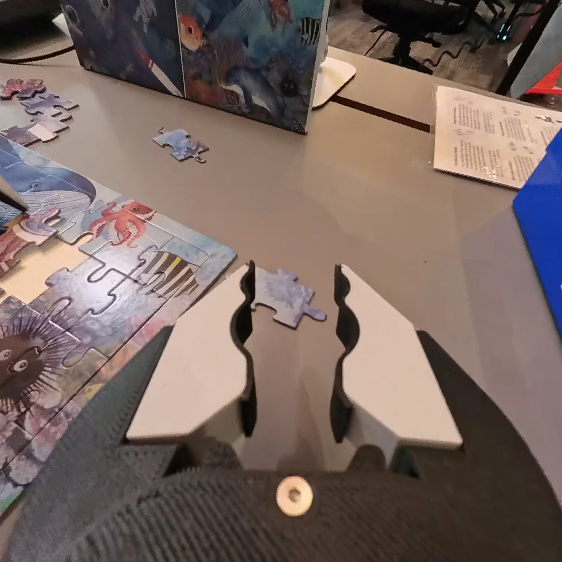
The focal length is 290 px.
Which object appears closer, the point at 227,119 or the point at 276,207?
the point at 276,207

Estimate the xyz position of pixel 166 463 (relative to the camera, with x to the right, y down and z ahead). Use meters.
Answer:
(-0.022, 0.036, 0.058)

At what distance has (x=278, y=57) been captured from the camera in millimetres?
297

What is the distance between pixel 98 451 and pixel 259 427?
107mm

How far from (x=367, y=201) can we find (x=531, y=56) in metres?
2.02

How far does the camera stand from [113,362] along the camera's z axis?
0.567 ft

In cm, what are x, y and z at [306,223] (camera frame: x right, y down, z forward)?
(2.3, -4.7, 25.0)

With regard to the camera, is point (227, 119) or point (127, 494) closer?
point (127, 494)

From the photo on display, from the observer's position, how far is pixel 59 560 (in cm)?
4.5

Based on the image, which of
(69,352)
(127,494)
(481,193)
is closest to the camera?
(127,494)

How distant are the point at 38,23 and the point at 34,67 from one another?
0.16 metres

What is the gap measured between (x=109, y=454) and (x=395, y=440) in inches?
2.32

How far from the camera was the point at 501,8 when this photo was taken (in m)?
3.21

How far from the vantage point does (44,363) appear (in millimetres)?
171

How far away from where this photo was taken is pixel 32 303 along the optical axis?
0.19 metres

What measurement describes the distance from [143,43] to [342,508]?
44.8 centimetres

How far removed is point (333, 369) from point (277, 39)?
11.97 inches

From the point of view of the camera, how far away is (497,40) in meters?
2.89

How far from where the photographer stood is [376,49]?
2529mm

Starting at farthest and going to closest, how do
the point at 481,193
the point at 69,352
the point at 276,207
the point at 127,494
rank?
the point at 481,193 > the point at 276,207 > the point at 69,352 > the point at 127,494

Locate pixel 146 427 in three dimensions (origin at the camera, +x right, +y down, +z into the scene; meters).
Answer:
(-0.029, 0.032, 0.065)

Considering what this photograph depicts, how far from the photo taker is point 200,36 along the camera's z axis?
0.32m
